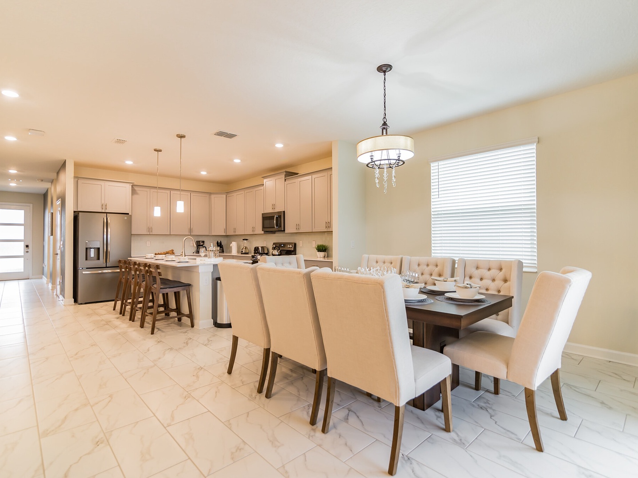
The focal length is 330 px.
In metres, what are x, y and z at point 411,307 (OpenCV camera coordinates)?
(0.55, 0.41, 1.97)

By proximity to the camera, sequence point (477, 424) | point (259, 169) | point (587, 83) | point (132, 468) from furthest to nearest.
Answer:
point (259, 169) > point (587, 83) > point (477, 424) > point (132, 468)

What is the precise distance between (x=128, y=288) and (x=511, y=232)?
5547 mm

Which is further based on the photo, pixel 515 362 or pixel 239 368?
pixel 239 368

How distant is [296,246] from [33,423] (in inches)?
179

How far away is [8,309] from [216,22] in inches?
238

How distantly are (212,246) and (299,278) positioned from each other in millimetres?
3146

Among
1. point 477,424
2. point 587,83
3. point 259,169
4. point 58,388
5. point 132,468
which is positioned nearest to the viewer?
point 132,468

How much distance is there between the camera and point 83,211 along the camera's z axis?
18.8 ft

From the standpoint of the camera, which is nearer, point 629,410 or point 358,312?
point 358,312

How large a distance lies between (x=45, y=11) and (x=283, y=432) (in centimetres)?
300

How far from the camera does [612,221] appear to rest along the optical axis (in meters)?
3.13

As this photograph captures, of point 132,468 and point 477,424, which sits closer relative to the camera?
point 132,468

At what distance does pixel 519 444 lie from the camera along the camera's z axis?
1.84 meters

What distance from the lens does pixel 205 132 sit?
4324 mm

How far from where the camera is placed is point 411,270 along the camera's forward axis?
3.39m

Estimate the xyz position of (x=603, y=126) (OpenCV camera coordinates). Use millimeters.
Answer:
(2694, -1065, 3178)

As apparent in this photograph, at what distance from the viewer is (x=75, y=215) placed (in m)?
5.74

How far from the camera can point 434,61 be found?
8.99ft

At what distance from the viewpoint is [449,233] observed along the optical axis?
4.22 meters

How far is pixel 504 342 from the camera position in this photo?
2.13m

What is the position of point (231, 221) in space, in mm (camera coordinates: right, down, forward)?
(-2032, -394, 7490)

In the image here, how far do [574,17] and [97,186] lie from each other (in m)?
6.98
